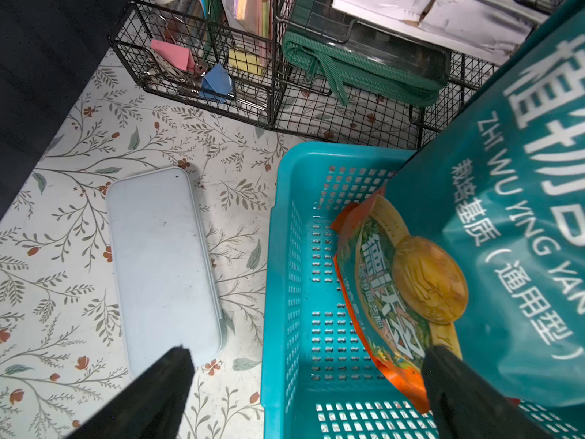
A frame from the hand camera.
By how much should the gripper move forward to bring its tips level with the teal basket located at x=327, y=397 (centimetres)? 9.2 centimeters
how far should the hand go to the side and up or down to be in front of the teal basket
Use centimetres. right by 2.6 centimeters, down by 19.2 centimeters
